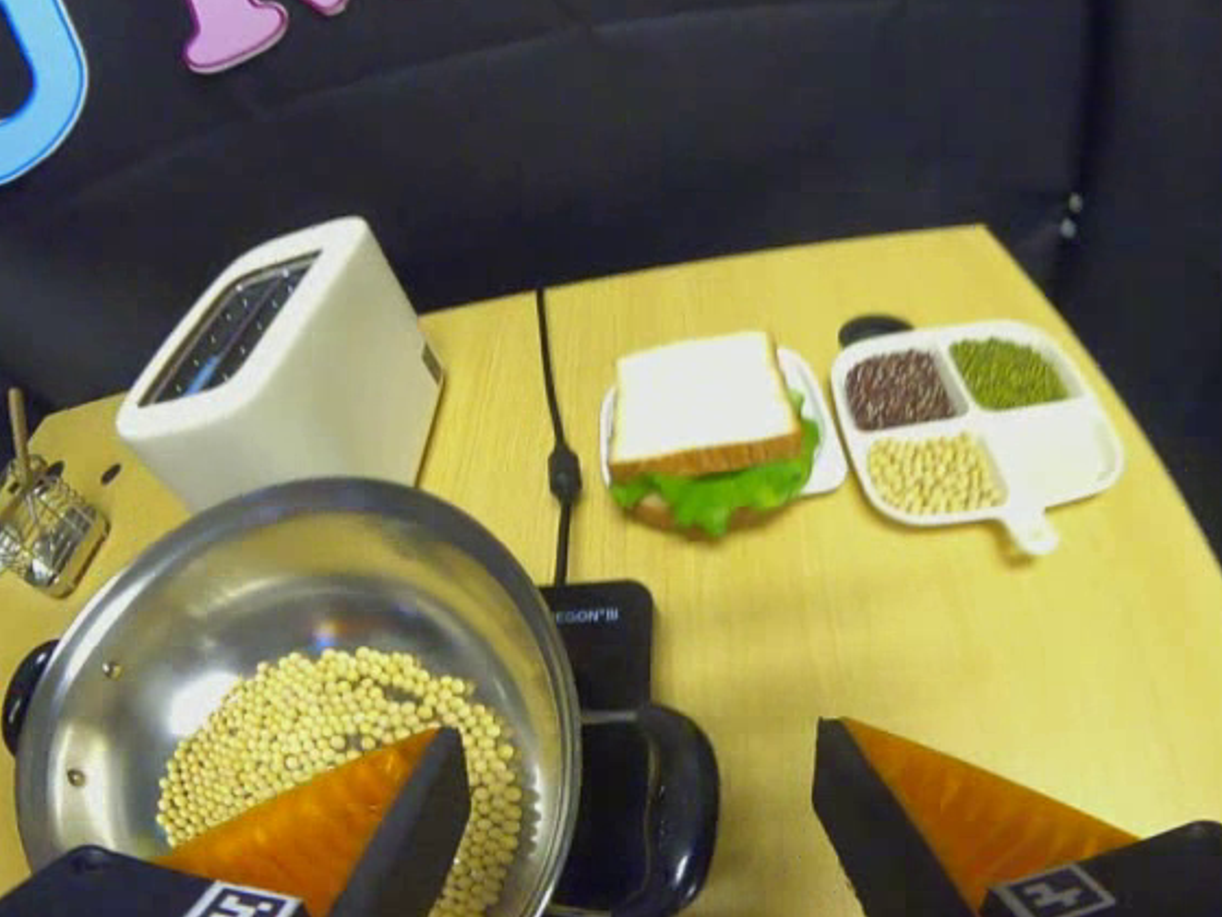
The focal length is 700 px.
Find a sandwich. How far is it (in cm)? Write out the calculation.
Pixel: (719, 437)
Edges: (612, 434), (819, 434)
Apparent span = 819 − 612 = 207 px
Real span ≈ 10.8 cm
Depth = focal length × real span ÷ apparent span = 700 × 10.8 ÷ 207 = 36.5 cm
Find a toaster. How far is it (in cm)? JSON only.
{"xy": [282, 394], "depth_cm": 32.3}
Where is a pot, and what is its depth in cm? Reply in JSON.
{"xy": [330, 564], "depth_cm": 27.5}
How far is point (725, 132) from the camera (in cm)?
60.9
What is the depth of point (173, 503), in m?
0.53
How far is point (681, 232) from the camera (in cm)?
69.0
